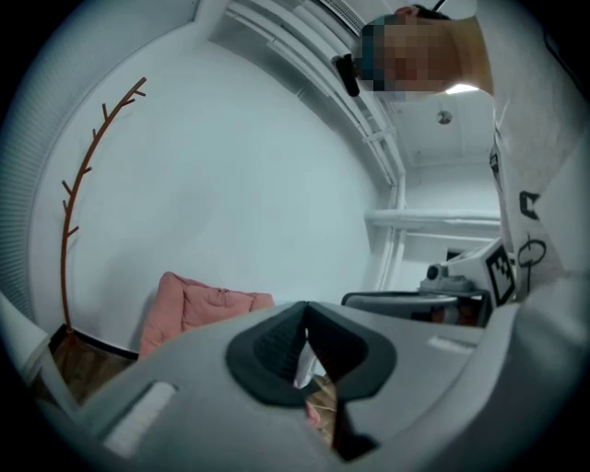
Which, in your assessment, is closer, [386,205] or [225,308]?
[225,308]

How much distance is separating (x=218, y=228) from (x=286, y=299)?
812 millimetres

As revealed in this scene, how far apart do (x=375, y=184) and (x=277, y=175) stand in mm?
1837

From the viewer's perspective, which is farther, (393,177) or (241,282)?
(393,177)

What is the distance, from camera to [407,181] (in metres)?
1.81

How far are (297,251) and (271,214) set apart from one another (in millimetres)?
395

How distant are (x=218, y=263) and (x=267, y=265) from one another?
0.36m

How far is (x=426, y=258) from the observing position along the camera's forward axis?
1.51 metres

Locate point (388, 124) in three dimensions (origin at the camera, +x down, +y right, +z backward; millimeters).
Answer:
(-1277, 1016, -1201)

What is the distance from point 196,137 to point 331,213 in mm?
1323

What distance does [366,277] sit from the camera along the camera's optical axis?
6.745ft

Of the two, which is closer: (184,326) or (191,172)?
(184,326)

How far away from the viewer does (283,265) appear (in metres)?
1.12

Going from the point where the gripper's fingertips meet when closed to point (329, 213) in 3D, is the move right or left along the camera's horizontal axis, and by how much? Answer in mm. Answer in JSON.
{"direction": "right", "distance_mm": 291}

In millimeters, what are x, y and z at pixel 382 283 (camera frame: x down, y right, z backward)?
(684, 1123, -1708)

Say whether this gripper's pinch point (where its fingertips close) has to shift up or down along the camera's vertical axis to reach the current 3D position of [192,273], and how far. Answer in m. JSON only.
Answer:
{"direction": "down", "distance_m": 0.188}

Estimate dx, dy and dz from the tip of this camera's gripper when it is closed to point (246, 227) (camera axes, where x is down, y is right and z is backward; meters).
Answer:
(-0.103, -0.384, -0.808)

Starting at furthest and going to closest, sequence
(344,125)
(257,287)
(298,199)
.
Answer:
(344,125) → (298,199) → (257,287)

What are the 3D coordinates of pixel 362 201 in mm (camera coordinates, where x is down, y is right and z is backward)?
(-470, 876, -1851)

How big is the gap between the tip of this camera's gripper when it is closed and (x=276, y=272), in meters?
1.03

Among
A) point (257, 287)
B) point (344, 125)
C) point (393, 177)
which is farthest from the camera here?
point (393, 177)

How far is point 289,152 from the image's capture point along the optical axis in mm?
1072

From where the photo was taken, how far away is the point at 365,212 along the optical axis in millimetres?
1904

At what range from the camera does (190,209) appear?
0.69 metres

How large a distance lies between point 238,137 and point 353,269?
1.94 metres

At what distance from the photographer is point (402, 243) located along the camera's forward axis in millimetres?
1669

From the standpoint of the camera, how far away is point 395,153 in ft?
4.66
